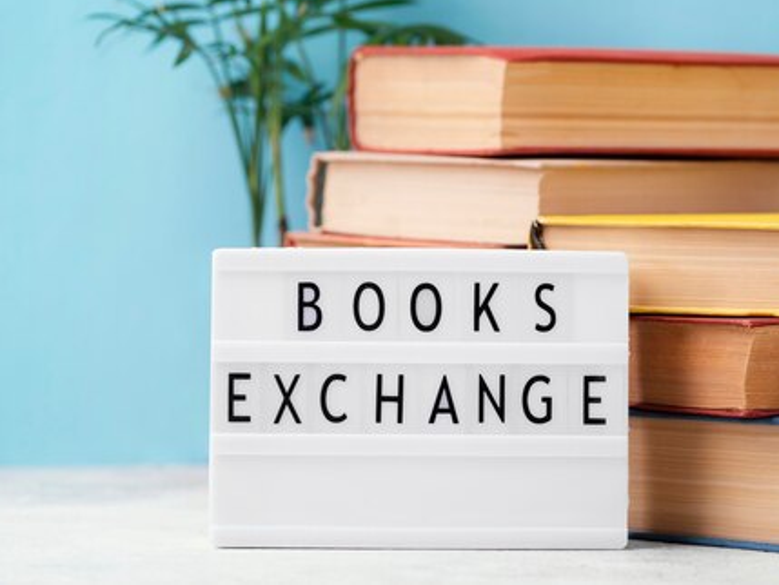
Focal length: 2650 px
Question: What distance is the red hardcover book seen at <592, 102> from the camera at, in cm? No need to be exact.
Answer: 106

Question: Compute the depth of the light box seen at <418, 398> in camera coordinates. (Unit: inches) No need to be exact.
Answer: 37

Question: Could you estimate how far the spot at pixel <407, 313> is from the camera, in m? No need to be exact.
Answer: 0.94

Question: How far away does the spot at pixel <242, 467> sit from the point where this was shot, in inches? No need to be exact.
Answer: 37

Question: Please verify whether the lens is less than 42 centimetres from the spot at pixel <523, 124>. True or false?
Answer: False

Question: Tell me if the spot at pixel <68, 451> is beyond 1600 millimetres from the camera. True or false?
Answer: False

